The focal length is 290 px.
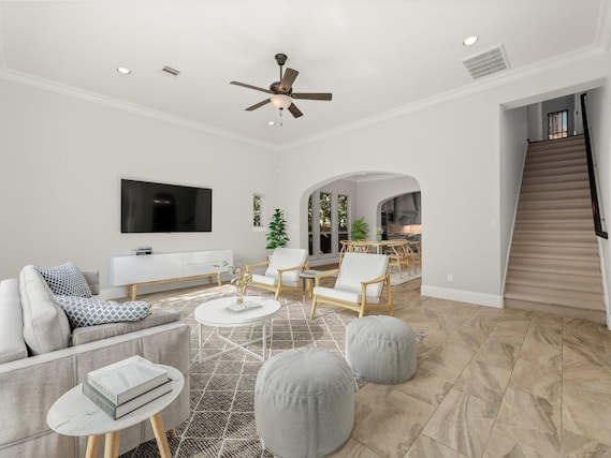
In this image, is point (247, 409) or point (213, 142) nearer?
point (247, 409)

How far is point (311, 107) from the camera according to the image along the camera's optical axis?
5.34m

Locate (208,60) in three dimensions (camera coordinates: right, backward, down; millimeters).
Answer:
(-1229, -3820, -2159)

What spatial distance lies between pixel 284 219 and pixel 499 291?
489 cm

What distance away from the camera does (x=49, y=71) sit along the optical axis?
419 cm

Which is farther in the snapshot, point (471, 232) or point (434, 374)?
point (471, 232)

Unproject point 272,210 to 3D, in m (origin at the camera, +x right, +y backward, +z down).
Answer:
(-0.84, -7.59, -0.47)

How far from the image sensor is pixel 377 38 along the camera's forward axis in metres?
3.32

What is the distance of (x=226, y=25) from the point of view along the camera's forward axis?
10.3 ft

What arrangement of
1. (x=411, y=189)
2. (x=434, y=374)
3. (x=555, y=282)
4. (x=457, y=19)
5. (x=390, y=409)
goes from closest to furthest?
(x=390, y=409)
(x=434, y=374)
(x=457, y=19)
(x=555, y=282)
(x=411, y=189)

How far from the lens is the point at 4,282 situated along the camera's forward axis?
8.98 ft

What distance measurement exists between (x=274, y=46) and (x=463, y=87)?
301cm

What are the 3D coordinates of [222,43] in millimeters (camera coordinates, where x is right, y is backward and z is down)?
(-951, -3451, -2153)

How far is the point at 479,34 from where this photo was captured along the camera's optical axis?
326 cm

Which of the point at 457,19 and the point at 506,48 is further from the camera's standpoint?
the point at 506,48

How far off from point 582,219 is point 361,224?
240 inches

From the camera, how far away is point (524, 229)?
16.9 feet

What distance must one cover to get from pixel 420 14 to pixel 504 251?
3.54 meters

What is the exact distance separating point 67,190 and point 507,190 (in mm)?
6978

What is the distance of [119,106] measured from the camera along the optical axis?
16.9 ft

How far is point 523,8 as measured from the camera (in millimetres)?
2852

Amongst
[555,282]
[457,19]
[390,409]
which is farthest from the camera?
[555,282]

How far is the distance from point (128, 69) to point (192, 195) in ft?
8.14
